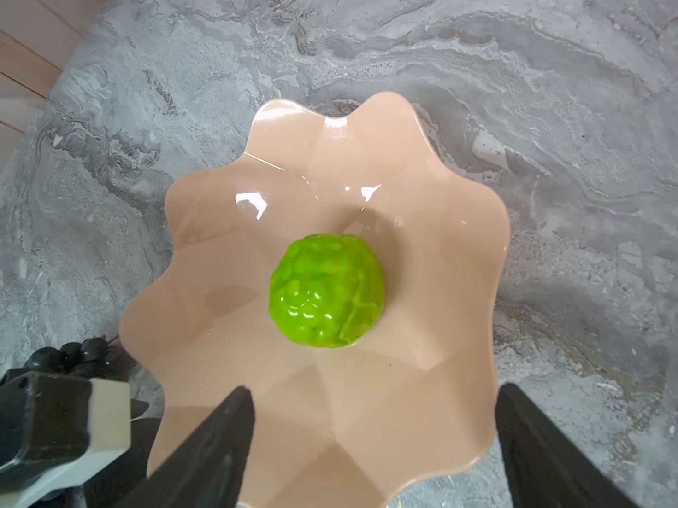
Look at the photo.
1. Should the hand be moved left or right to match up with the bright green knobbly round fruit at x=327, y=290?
left
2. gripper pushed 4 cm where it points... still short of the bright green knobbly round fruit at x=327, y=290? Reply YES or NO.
YES
